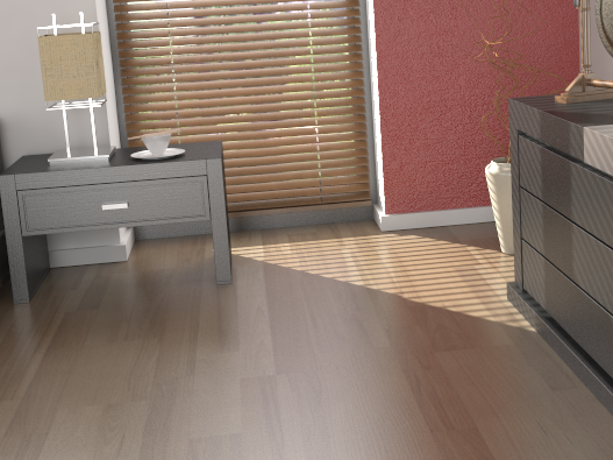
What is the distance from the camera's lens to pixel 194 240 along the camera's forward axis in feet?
13.4

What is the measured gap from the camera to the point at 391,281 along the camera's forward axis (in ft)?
11.0

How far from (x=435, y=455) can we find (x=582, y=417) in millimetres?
359

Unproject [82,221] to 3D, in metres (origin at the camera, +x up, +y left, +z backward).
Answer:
(0.03, 0.72, -3.39)

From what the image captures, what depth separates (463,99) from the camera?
3.93 meters

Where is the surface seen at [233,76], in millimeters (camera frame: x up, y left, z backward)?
(599, 284, -4016)

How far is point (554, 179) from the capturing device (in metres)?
2.56

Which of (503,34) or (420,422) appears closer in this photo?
(420,422)

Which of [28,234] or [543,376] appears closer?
[543,376]

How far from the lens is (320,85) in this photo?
4062mm

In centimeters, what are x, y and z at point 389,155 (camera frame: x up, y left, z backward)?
(29, -32, -396)

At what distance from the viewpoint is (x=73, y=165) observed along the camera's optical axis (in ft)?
11.2

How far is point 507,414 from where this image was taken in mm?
2293

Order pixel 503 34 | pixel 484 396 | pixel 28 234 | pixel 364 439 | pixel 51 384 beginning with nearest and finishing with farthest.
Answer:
pixel 364 439, pixel 484 396, pixel 51 384, pixel 28 234, pixel 503 34

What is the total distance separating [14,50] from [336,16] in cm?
120

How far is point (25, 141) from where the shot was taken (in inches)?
148

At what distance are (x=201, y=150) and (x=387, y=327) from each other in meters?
1.02

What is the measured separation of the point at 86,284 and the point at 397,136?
4.17 feet

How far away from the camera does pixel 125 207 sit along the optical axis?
11.0 feet

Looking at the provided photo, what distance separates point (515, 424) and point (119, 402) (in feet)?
3.12

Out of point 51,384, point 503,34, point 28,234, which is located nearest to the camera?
point 51,384

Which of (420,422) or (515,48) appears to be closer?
(420,422)

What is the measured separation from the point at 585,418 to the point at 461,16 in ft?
6.65
